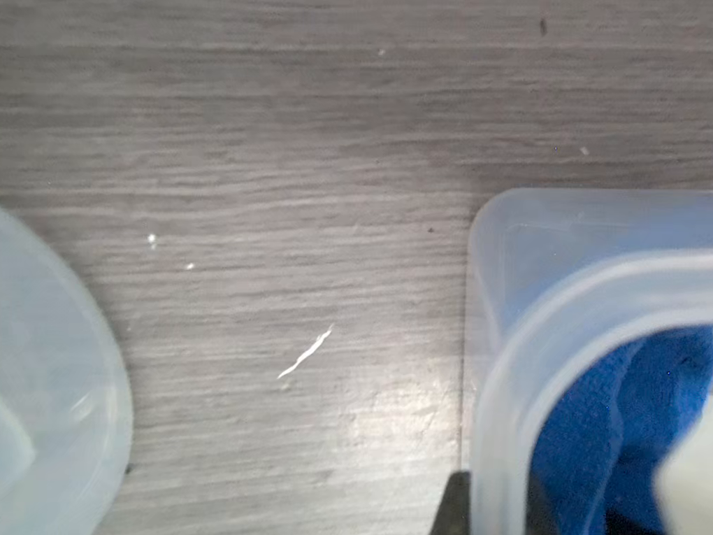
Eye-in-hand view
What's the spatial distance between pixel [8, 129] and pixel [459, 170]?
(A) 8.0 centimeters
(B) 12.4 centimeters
(B) 12.4 centimeters
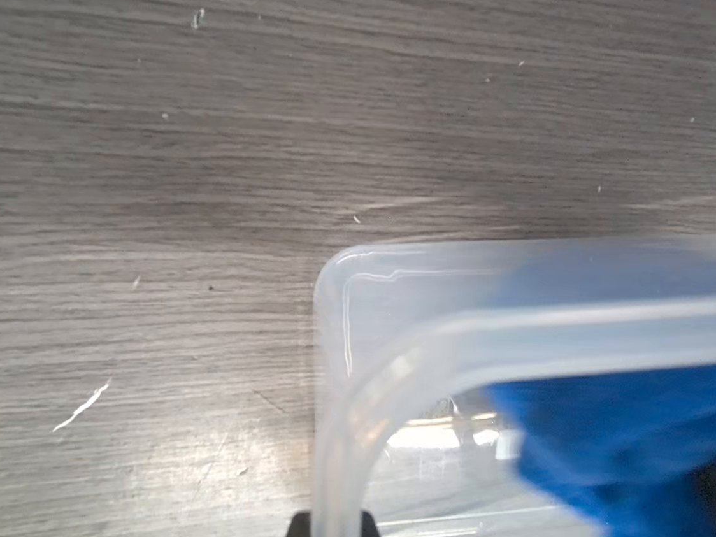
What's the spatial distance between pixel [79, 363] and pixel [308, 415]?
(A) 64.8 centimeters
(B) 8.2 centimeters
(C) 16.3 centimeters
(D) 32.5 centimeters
(B) 8.2 centimeters
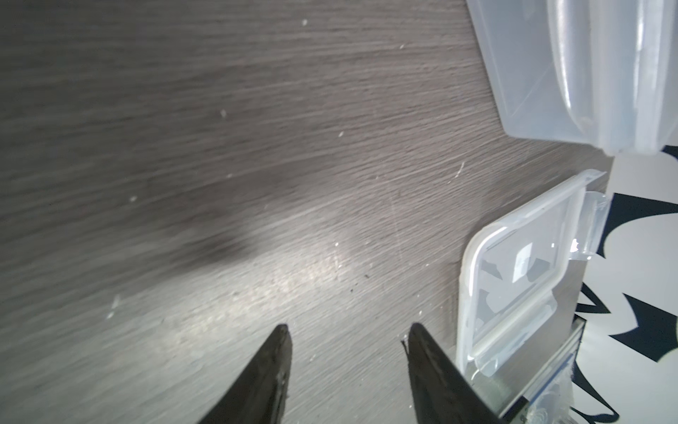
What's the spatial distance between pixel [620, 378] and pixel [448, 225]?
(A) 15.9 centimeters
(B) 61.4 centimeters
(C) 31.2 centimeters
(B) 61.4 centimeters
